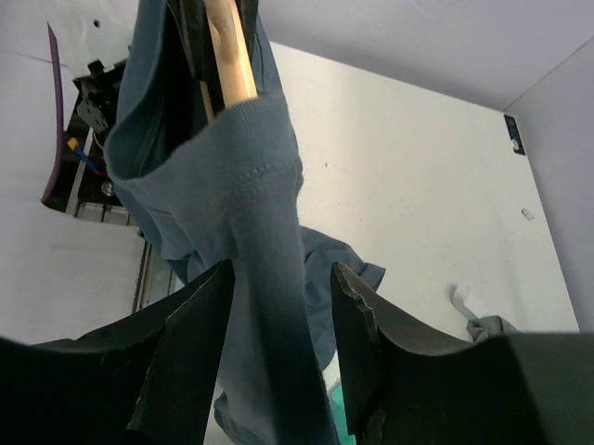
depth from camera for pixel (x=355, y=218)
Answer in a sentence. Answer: From the viewpoint of this photo, pixel (x=355, y=218) is 58.1cm away.
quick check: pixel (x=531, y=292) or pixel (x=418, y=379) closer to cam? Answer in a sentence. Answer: Of pixel (x=418, y=379) and pixel (x=531, y=292), the one nearer the lens is pixel (x=418, y=379).
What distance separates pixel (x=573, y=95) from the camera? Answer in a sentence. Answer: The estimated depth of pixel (x=573, y=95) from the camera is 72.3cm.
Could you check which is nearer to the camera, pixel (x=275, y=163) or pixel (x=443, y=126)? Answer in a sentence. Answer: Checking pixel (x=275, y=163) against pixel (x=443, y=126), the one with less depth is pixel (x=275, y=163).
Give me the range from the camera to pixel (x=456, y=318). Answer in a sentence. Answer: The estimated depth of pixel (x=456, y=318) from the camera is 56.8cm.
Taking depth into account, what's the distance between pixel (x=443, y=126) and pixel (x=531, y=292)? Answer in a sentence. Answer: Pixel (x=443, y=126) and pixel (x=531, y=292) sit about 36.0cm from each other.
